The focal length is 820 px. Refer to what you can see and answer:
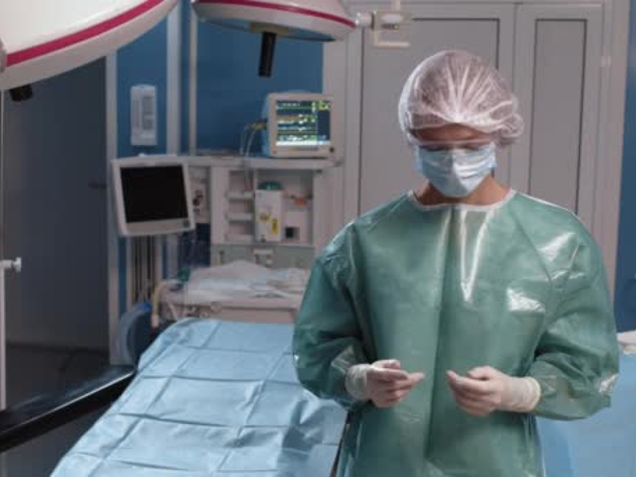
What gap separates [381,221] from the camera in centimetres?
144

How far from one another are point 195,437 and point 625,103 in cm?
299

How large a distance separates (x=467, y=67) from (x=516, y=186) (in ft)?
9.62

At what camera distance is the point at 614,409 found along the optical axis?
101 inches

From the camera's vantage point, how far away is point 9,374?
468 cm

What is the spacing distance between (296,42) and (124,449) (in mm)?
2710

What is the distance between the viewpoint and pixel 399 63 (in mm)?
4142

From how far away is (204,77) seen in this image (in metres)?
4.17

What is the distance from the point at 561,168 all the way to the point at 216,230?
176cm

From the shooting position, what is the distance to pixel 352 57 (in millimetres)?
4130

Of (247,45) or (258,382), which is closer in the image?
(258,382)

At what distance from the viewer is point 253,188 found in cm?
383

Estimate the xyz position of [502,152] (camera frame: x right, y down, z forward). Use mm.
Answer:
(925, -430, 4149)

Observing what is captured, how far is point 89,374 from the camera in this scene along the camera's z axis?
4.69 metres

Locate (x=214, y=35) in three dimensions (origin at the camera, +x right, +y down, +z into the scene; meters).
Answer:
(-0.53, -1.03, 4.13)

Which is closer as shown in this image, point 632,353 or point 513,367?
point 513,367

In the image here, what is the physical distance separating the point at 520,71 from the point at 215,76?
153 cm

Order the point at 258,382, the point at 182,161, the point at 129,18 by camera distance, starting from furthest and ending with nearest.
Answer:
the point at 182,161
the point at 258,382
the point at 129,18

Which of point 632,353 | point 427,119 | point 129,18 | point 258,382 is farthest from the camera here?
point 632,353

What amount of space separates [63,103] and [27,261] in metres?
1.03

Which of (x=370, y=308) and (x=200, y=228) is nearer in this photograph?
(x=370, y=308)

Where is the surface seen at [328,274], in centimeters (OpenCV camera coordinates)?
(2, 6, 146)

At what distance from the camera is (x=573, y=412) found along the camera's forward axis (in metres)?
1.34
